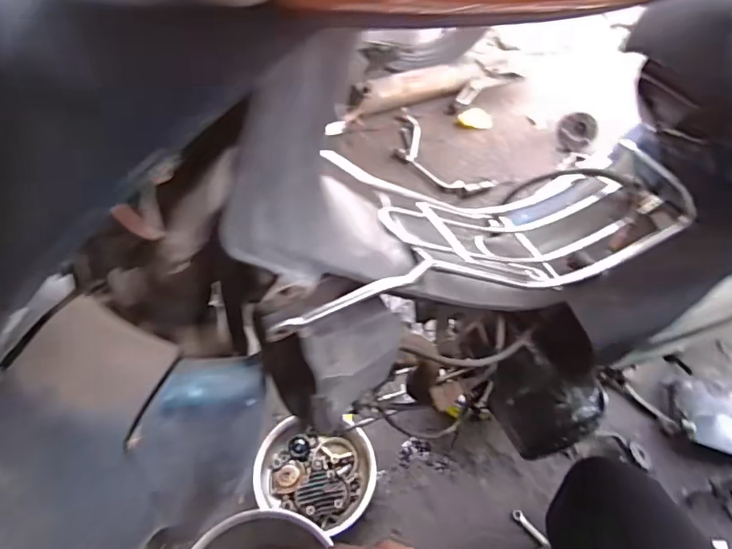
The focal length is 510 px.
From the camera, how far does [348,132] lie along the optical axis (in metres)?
1.526

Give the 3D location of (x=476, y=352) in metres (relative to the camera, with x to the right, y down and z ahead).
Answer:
(0.127, 0.090, 0.594)

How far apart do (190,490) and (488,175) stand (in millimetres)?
1243

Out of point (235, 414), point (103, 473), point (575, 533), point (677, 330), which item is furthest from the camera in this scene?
point (575, 533)

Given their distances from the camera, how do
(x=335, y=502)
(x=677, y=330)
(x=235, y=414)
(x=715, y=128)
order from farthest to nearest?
(x=335, y=502) > (x=677, y=330) > (x=715, y=128) > (x=235, y=414)

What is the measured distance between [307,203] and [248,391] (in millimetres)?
142

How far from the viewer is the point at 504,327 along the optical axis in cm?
58.3

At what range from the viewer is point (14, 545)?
0.272 meters

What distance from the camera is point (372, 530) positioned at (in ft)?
2.810

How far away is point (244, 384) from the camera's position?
346 millimetres

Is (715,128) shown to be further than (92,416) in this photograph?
Yes

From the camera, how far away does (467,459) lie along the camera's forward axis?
3.073 ft

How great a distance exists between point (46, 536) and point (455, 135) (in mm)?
1478

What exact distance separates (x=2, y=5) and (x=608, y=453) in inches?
41.77

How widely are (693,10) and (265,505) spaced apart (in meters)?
0.881

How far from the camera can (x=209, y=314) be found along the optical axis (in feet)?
1.209

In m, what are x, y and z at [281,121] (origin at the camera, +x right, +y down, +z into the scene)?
(-0.040, -0.071, 0.234)

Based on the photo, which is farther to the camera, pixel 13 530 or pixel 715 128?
pixel 715 128

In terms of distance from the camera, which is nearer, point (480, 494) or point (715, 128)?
point (715, 128)

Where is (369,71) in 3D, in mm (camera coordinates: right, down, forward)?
(8, -574, 1427)

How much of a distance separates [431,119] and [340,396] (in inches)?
51.18

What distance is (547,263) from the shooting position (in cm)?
54.1

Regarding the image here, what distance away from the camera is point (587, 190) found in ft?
2.007
